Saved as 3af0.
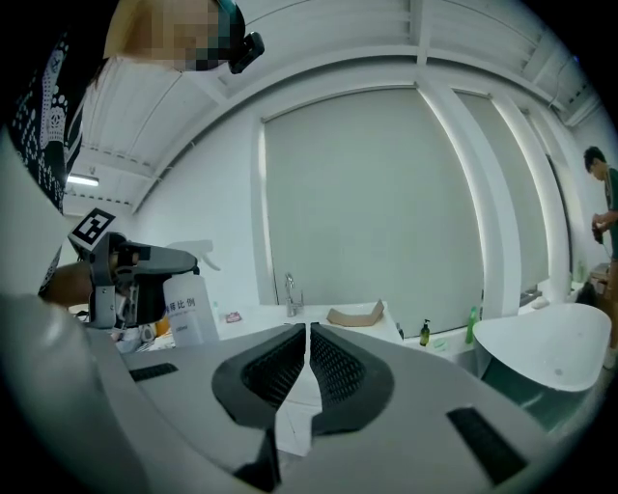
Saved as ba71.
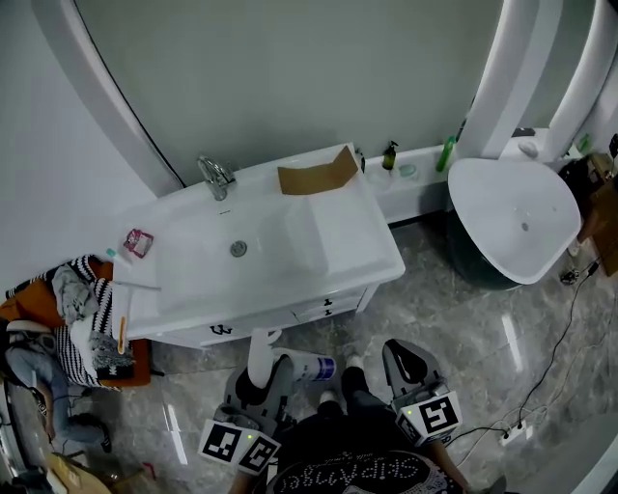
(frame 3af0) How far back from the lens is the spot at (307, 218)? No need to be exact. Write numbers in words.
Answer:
one hundred five centimetres
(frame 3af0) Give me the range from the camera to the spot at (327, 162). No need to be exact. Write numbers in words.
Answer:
one hundred three centimetres
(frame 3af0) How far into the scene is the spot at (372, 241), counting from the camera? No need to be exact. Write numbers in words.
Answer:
ninety-two centimetres
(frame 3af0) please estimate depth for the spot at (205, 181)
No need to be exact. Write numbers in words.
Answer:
one hundred twenty centimetres
